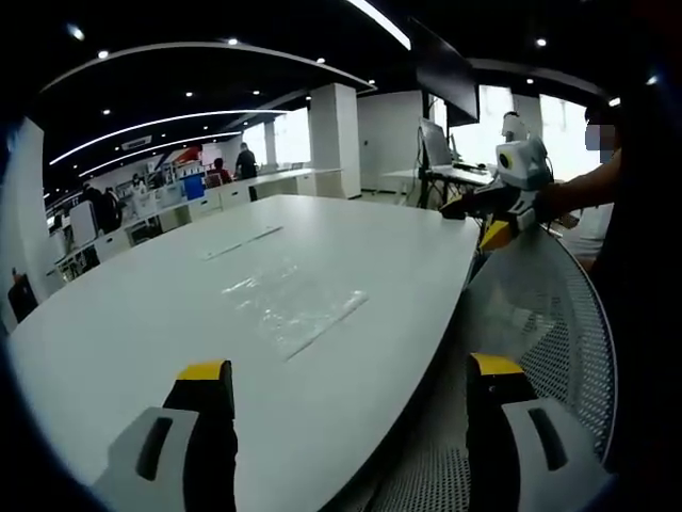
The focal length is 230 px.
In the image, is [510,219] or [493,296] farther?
[493,296]

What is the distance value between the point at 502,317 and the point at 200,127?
27.684ft

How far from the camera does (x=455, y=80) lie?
2.559 feet

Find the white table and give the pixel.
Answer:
(128,331)

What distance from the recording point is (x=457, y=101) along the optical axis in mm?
797

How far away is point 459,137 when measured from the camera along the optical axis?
3.82 metres

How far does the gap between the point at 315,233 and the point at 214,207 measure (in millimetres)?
2394

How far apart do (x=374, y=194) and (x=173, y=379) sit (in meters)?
5.17

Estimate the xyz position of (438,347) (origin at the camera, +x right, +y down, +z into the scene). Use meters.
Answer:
(0.120, 0.119, 0.265)

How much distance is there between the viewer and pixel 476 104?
94.8cm

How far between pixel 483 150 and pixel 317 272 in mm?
4767

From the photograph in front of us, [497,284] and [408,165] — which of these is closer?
[497,284]

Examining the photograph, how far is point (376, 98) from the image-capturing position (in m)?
4.47

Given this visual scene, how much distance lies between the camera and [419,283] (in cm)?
40.3

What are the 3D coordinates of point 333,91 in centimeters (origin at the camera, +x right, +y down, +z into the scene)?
(-31.6, -352.5, 387.0)

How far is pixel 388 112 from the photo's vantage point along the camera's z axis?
4.45 m

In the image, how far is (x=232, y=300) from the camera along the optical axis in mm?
376
